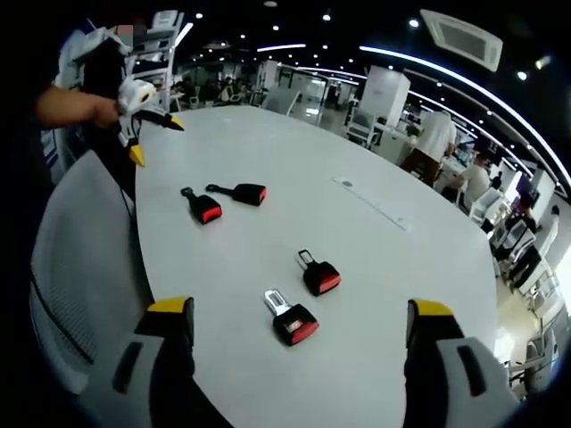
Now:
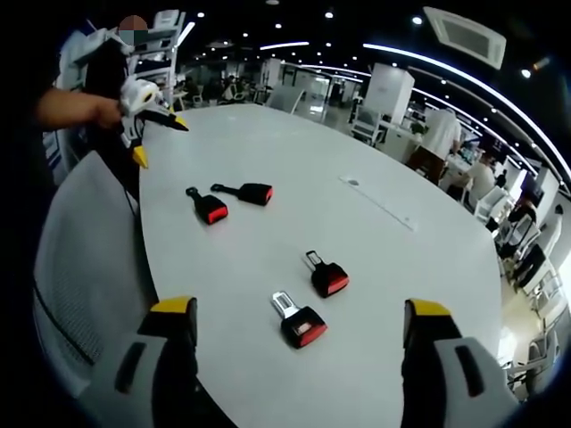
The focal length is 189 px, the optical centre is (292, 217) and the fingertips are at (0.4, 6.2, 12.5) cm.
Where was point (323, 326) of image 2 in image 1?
[315, 324]
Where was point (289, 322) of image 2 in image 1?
[281, 319]
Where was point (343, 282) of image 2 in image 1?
[335, 280]
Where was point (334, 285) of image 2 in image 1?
[326, 284]
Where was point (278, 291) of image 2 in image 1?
[271, 289]
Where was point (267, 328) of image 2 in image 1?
[261, 326]
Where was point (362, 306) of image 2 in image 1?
[355, 304]
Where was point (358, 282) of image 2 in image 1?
[350, 280]
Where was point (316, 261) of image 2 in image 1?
[308, 260]
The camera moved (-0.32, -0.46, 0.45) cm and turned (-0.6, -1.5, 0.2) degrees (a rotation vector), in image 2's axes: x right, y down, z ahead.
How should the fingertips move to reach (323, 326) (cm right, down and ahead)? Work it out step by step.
Match in image 1: (315, 324)
Lens distortion: too large to triangulate
Depth ~ 21.7 cm
Right of the camera ~ 4.1 cm
Down from the camera ~ 14.4 cm
From the fingertips = (right, down, depth) - fingertips = (4.1, 14.4, 21.7) - (0.4, 6.2, 12.5) = (3.7, 8.2, 9.2) cm
Between the fingers? no
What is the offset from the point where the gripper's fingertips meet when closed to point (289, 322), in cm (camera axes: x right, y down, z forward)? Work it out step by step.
Match in image 1: (281, 319)
Lens distortion: too large to triangulate
Depth ~ 21.6 cm
Right of the camera ~ -0.3 cm
Down from the camera ~ 13.4 cm
From the fingertips = (right, down, depth) - fingertips = (-0.3, 13.4, 21.6) - (0.4, 6.2, 12.5) = (-0.7, 7.2, 9.1) cm
Between the fingers? no
